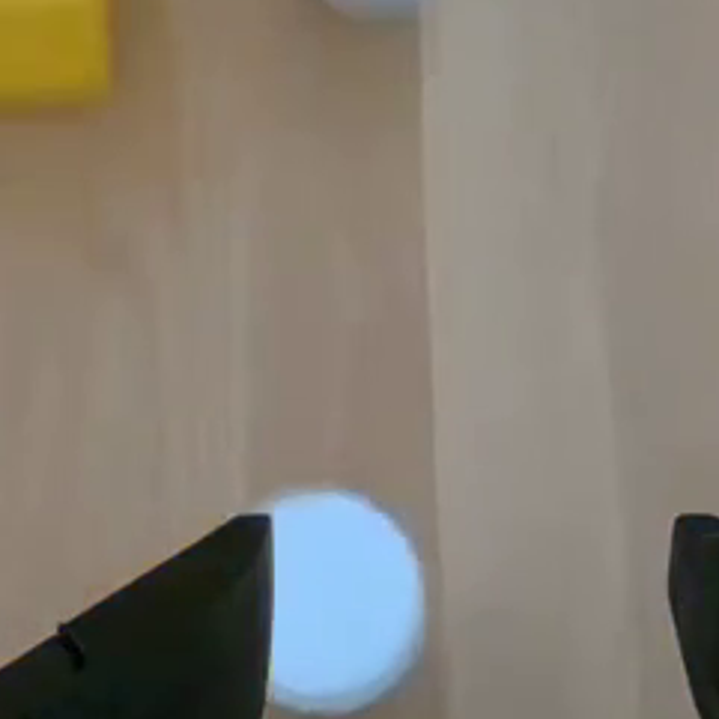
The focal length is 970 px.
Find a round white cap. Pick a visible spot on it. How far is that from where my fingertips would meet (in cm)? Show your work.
Where the fingertips would meet: pixel (468, 551), depth ~ 10.9 cm
Round white cap: pixel (347, 574), depth ~ 16.9 cm
Ahead = object depth - fingertip depth = 16.9 - 10.9 = 6.0 cm
Right of the fingertips ~ -1.5 cm
Down from the fingertips ~ 1.4 cm
Total distance = sqrt(ahead**2 + right**2 + down**2) = sqrt(6.0**2 + (-1.5)**2 + 1.4**2) = 6.3 cm
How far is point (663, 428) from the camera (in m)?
0.25
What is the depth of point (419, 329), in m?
0.26
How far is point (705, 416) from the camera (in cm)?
25.2
